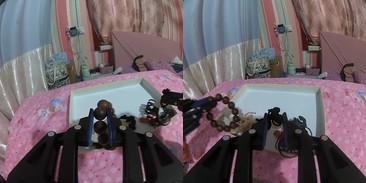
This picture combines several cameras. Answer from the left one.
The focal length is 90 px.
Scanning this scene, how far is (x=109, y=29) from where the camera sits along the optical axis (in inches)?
35.77

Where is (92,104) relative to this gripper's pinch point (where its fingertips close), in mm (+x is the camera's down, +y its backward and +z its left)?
(13, -176, 8)

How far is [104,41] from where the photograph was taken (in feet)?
3.284

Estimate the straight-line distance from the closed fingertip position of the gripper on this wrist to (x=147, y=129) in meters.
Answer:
0.172

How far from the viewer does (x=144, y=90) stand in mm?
322

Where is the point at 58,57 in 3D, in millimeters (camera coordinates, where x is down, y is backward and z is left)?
(-408, -943, 404)

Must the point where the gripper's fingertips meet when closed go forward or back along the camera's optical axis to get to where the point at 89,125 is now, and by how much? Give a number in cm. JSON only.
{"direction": "back", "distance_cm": 4.7}

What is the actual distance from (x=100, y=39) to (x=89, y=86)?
87.9 centimetres

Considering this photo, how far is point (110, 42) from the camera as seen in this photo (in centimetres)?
100.5

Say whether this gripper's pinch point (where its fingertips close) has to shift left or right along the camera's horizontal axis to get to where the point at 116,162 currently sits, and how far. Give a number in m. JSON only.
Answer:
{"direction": "right", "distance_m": 0.040}

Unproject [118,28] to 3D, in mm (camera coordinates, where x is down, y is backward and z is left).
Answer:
(-866, -913, -352)

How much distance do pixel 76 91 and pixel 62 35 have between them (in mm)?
921

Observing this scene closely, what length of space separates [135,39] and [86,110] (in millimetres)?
1203

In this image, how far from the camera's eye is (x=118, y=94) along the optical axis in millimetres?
330

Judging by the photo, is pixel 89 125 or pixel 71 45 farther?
pixel 71 45

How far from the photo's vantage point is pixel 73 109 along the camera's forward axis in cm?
29.3

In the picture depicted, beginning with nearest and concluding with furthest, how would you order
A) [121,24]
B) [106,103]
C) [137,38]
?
[106,103]
[121,24]
[137,38]

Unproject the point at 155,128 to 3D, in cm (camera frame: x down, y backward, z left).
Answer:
(10.9, -18.2, -18.0)

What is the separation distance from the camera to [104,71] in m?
1.134

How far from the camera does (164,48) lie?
1.024 metres

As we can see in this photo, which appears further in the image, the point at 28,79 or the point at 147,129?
the point at 28,79

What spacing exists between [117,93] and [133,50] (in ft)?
3.285

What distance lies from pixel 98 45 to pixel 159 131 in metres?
1.124

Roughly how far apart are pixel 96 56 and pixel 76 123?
1034mm

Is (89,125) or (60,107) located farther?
(60,107)

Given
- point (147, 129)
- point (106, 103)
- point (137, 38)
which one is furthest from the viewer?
point (137, 38)

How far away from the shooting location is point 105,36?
98.5cm
